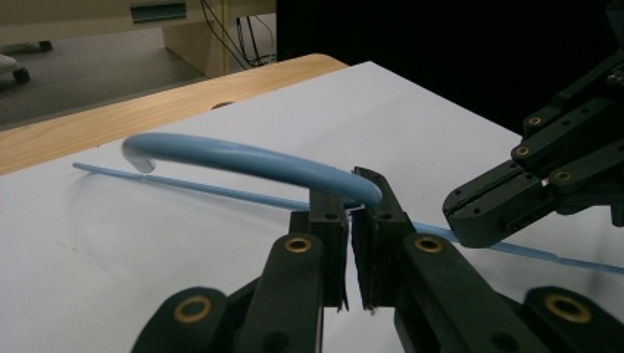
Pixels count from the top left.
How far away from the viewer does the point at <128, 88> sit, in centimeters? Approx. 140.0 cm
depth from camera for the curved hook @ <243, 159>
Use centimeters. Approx. 6.3 cm
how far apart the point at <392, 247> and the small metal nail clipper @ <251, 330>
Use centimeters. The camera can't see the small metal nail clipper from here.
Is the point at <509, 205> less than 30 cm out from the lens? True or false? True
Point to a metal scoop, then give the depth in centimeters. I can't spot any metal scoop.
